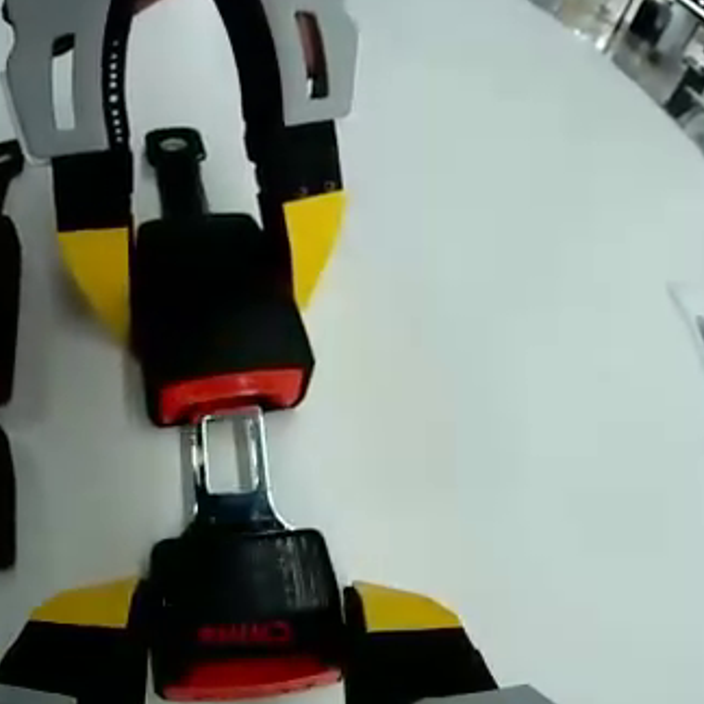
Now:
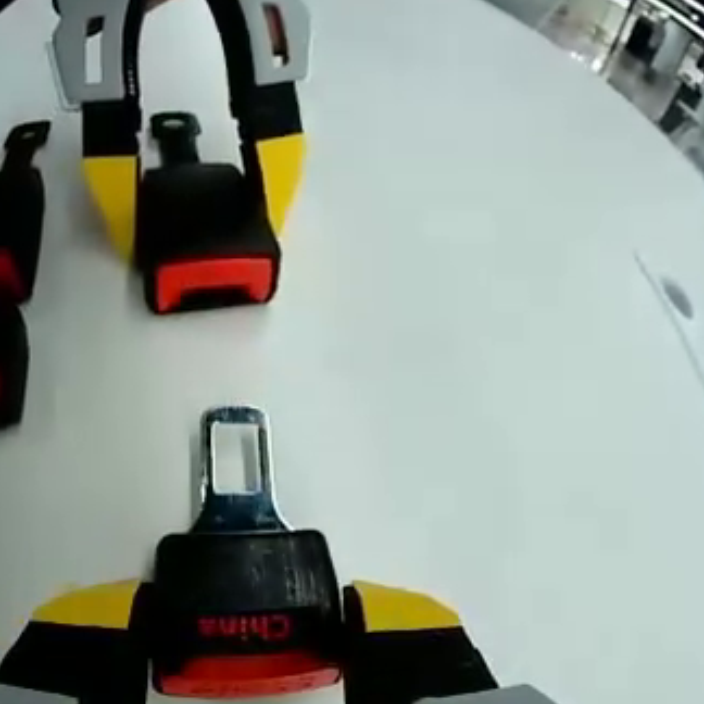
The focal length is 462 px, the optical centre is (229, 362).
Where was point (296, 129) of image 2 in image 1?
[334, 184]
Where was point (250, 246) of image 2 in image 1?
[275, 351]
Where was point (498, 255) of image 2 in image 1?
[544, 316]
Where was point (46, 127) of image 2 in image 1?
[20, 154]
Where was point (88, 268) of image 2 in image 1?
[76, 350]
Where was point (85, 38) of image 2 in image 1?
[51, 62]
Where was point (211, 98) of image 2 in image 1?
[221, 119]
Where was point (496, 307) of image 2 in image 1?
[542, 386]
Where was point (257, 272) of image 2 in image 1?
[284, 382]
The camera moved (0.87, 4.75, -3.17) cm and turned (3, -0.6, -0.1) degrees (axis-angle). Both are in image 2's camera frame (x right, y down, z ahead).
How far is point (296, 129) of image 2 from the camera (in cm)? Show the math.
In image 1: (334, 184)
Lens distortion: too large to triangulate
Depth ≈ 17.1 cm
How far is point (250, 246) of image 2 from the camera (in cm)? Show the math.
In image 1: (275, 351)
Lens distortion: small
Corrected for the turn = (275, 351) rotated by (-3, 0.6, 0.1) degrees = (280, 375)
Parallax in y = 375 − 246 = 129 px
Pixels from centre = 375 − 362 = 13 px
Depth = (focal length × move down − pixels from centre × move ahead) / parallax = (462 × 4.75 − 13 × (-3.17)) / 129 = (2194.5 − (-41.21)) / 129 = 2235.71 / 129 = 17.3 cm
